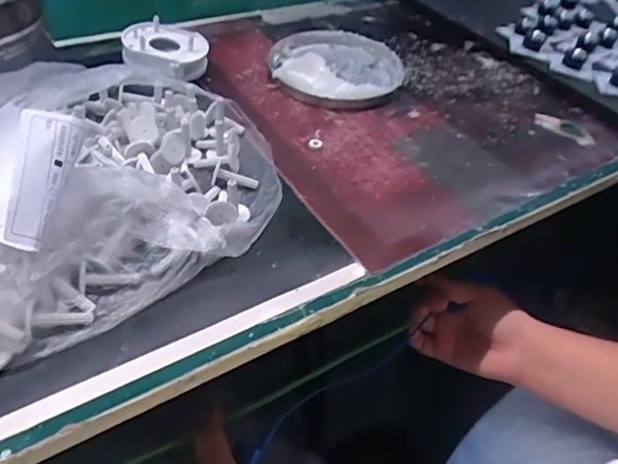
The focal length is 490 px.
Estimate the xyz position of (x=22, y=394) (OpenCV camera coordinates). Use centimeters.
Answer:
(-14.1, 8.0, 24.2)

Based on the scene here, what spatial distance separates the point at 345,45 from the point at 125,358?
0.398 metres

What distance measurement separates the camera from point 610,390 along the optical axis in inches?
14.66

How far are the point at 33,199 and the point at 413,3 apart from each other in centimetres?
55.9

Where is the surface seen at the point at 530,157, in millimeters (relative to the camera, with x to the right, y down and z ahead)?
(187, -63, 416)

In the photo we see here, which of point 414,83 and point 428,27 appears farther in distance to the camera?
point 428,27

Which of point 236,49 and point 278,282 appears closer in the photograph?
point 278,282

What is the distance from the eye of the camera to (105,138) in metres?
0.348

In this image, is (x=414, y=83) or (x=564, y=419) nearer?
(x=564, y=419)

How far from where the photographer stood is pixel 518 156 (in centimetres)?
41.9

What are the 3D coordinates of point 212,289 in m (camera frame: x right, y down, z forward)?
(-0.058, 0.035, 0.294)

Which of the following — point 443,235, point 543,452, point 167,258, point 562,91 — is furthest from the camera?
point 562,91

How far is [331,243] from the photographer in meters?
0.327

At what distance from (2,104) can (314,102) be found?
0.805 ft

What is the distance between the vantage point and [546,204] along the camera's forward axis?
1.223 feet

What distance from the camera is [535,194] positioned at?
0.382 m

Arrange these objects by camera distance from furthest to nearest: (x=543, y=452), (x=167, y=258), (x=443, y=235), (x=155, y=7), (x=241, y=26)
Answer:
(x=155, y=7)
(x=241, y=26)
(x=543, y=452)
(x=443, y=235)
(x=167, y=258)

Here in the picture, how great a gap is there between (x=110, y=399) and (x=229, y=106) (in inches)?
9.51

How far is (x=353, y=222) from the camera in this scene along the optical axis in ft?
1.116

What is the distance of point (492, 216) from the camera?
1.178ft

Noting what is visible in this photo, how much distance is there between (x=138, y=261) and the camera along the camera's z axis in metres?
0.287

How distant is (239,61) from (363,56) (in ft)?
0.420

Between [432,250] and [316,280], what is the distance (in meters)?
0.082
